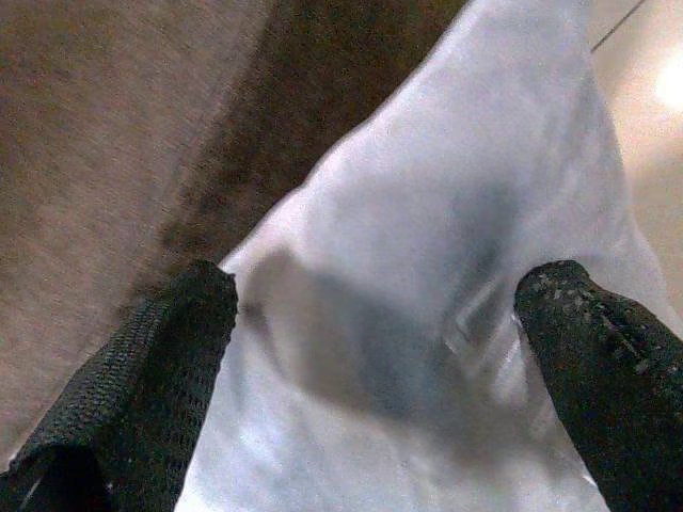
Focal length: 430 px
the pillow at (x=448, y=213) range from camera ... 4 inches
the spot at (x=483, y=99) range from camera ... 4 inches
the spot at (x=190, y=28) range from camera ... 6 inches
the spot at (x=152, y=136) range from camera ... 6 inches
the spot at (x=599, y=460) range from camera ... 3 inches
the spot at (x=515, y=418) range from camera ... 4 inches
